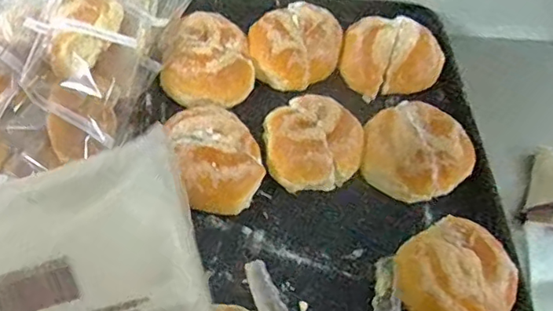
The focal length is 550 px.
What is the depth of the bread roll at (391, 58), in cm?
73.8
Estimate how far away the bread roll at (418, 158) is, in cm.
67.3
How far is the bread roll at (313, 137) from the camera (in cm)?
67.0
